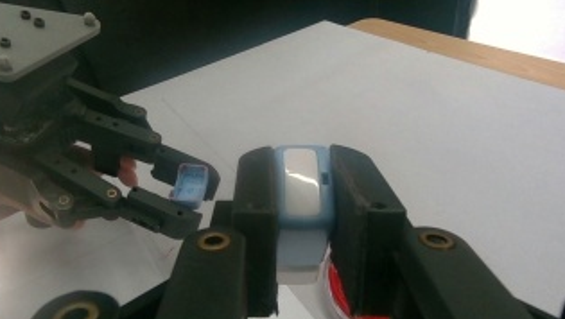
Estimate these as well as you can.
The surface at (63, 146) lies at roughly 22cm from the camera.
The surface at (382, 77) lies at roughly 44cm from the camera.
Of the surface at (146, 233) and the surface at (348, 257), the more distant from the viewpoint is the surface at (146, 233).
